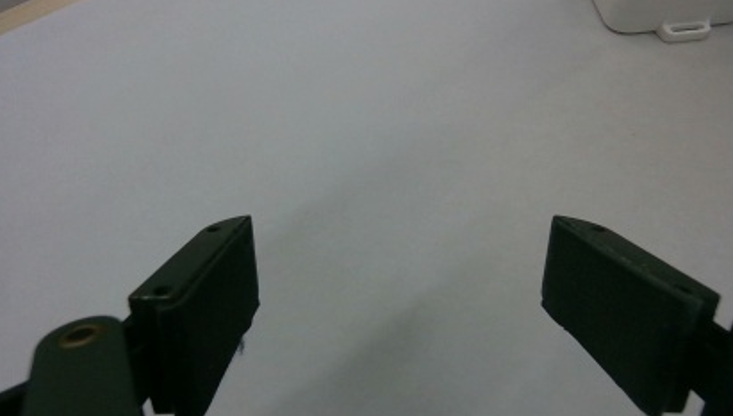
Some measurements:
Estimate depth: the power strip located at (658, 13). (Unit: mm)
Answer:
205 millimeters.
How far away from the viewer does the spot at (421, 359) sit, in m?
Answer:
0.141 meters.
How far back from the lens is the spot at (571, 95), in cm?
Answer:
19.8 centimeters.
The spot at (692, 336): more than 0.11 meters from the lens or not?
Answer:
No.
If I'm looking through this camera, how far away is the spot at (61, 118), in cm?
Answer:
23.9 centimeters.
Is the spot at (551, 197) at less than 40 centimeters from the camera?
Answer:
Yes.
